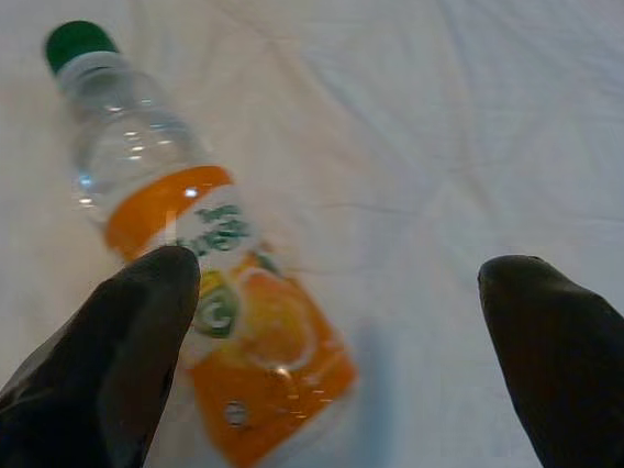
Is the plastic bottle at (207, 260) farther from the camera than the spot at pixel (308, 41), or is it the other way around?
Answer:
My answer is the spot at pixel (308, 41).
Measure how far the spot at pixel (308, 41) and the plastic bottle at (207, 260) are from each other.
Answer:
Somewhere around 17.4 cm.
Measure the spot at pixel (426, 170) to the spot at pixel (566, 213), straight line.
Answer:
I'd say 8.6 cm.
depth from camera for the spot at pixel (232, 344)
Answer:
I'd estimate 16.1 cm.
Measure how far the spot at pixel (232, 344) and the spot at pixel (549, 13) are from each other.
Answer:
The distance is about 32.3 cm.
